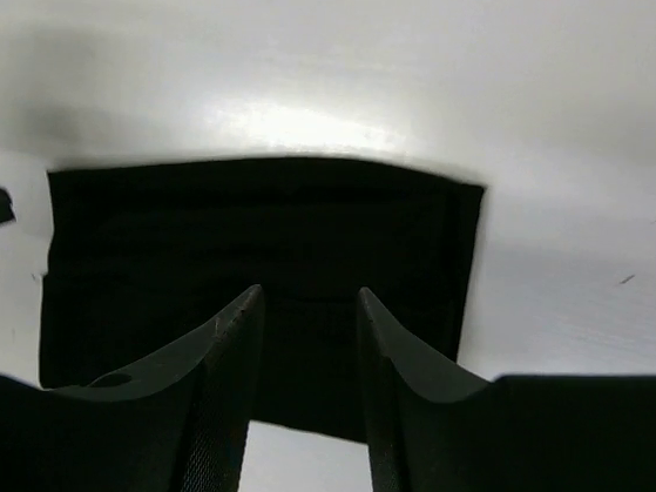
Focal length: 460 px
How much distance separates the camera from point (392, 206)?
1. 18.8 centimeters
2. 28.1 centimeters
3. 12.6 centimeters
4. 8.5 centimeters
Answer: 2
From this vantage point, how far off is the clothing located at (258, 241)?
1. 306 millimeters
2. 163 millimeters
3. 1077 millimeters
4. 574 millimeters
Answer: 1
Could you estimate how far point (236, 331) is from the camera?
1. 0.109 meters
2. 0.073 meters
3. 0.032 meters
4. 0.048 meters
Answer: 1
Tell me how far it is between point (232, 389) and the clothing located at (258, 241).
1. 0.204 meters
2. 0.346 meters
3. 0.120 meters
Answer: 1
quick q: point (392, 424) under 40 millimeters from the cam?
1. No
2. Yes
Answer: 1
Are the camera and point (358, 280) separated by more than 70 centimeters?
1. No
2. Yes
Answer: 1
